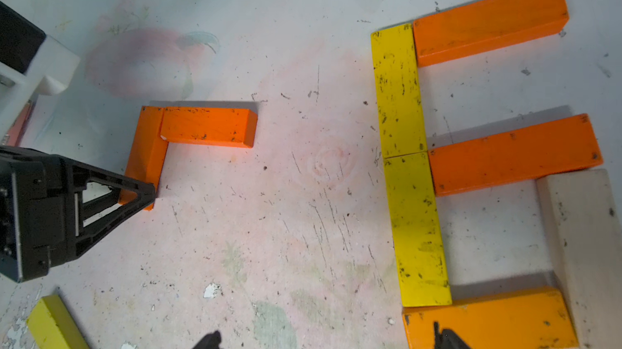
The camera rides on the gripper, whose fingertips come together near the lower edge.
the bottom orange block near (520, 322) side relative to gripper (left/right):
right
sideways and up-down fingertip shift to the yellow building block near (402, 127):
5 cm to the right, 3 cm up
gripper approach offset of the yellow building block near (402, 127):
13 cm
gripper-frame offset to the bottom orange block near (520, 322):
11 cm to the right, 5 cm down, 5 cm forward
